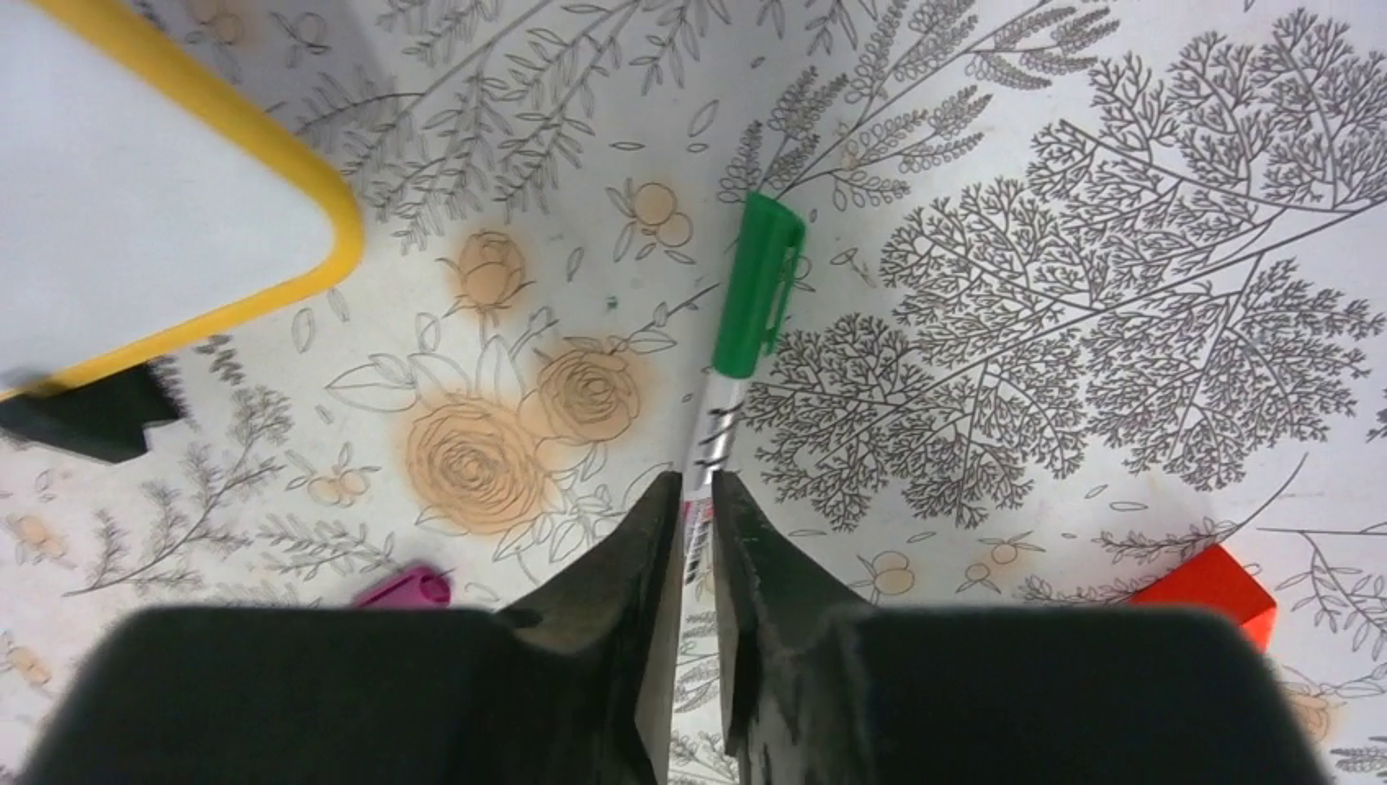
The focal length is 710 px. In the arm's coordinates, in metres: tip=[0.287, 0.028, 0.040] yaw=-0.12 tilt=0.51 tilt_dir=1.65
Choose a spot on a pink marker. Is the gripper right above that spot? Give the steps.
Pink marker: at (411, 589)
Spot straight below the gripper: (713, 419)
Gap right in the picture ≈ -0.090 m
Gap up in the picture ≈ -0.057 m
Picture right, in the arm's axes = (cos(yaw), sin(yaw)) = (cos(-0.12), sin(-0.12)) = (0.993, -0.120)
Picture up, in the arm's axes = (-sin(yaw), cos(yaw)) = (0.120, 0.993)
Move = gap right × picture right + gap up × picture up = -0.090 × (0.993, -0.120) + (-0.057) × (0.120, 0.993) = (-0.096, -0.046) m
Target = tip + move = (0.287, 0.028) + (-0.096, -0.046) = (0.191, -0.018) m
Distance to move = √((-0.096)² + (-0.046)²) = 0.106 m
Lined up (within 0.02 m)? 0.106 ≥ 0.02, so no
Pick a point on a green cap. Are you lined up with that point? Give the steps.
Green cap: at (772, 228)
Spot straight below the gripper: (713, 419)
Gap right in the picture ≈ 0.014 m
Gap up in the picture ≈ 0.049 m
Picture right, in the arm's axes = (cos(yaw), sin(yaw)) = (cos(-0.12), sin(-0.12)) = (0.993, -0.120)
Picture up, in the arm's axes = (-sin(yaw), cos(yaw)) = (0.120, 0.993)
Move = gap right × picture right + gap up × picture up = 0.014 × (0.993, -0.120) + 0.049 × (0.120, 0.993) = (0.020, 0.047) m
Target = tip + move = (0.287, 0.028) + (0.020, 0.047) = (0.307, 0.075) m
Distance to move = √(0.020² + 0.047²) = 0.051 m
Lined up (within 0.02 m)? 0.051 ≥ 0.02, so no
